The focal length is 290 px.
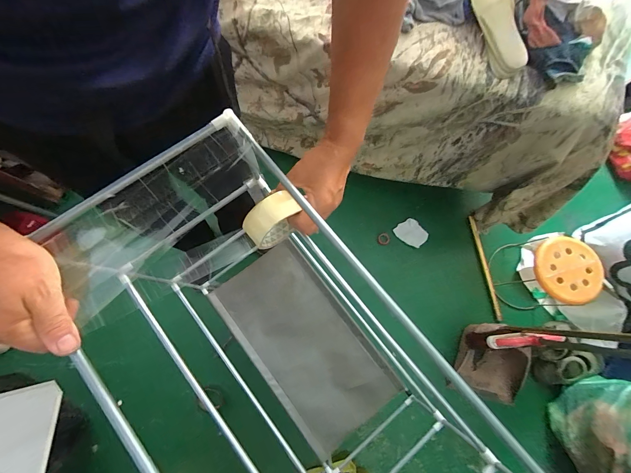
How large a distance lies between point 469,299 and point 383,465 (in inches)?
29.02

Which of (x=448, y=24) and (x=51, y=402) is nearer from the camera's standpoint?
(x=51, y=402)

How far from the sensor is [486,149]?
0.825 meters

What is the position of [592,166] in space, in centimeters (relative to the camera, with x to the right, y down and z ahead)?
(73.4, -18.5, 75.8)

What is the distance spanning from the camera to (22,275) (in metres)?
0.251

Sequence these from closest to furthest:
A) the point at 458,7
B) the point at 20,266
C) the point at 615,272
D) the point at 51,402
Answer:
1. the point at 20,266
2. the point at 51,402
3. the point at 458,7
4. the point at 615,272

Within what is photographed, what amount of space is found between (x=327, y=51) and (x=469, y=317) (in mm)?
1157

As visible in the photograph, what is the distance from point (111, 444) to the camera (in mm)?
1068

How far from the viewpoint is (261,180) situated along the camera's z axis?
500mm

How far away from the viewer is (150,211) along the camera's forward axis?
12.45 inches

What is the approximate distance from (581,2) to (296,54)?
0.644 m

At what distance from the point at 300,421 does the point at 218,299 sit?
1.248ft

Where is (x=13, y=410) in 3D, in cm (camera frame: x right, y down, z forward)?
(-55.6, 32.0, 52.7)

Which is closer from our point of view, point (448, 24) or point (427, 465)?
point (448, 24)

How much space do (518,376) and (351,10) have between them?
1.326m

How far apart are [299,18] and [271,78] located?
17.5cm

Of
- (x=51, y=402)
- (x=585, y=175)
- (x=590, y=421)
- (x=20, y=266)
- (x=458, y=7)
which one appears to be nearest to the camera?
(x=20, y=266)

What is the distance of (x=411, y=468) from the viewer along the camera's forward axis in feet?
3.537

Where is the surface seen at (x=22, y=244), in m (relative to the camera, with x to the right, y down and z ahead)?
(-0.266, 0.007, 0.260)

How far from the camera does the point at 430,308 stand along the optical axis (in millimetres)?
1318

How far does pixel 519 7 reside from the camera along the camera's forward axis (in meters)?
0.631

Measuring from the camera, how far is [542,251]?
3.522ft
